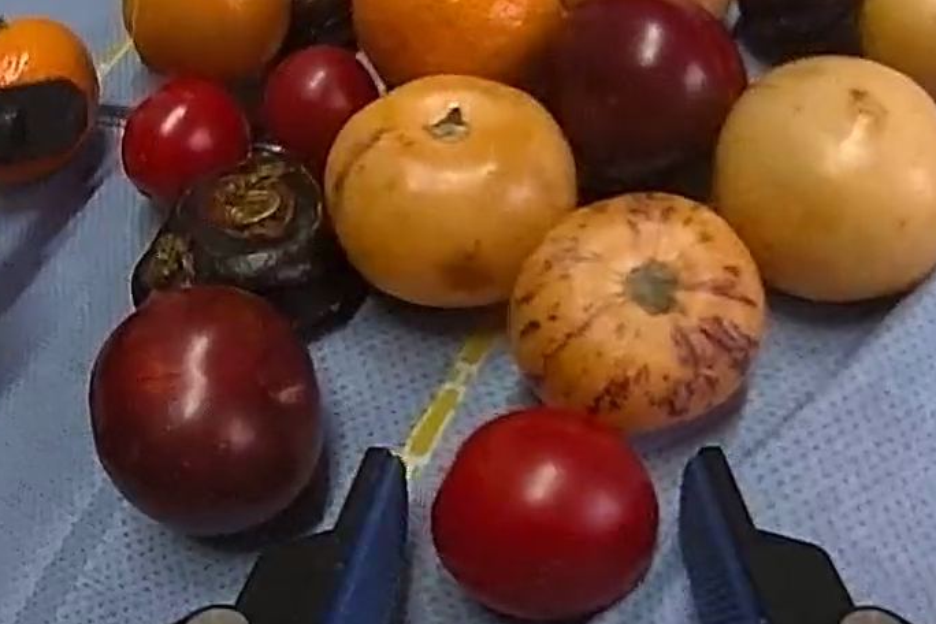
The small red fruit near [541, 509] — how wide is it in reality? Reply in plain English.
From the image, the width of the small red fruit near [541, 509] is estimated at 31 millimeters.

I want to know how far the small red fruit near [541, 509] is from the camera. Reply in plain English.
Measured from the camera, the small red fruit near [541, 509] is 109 millimeters away.

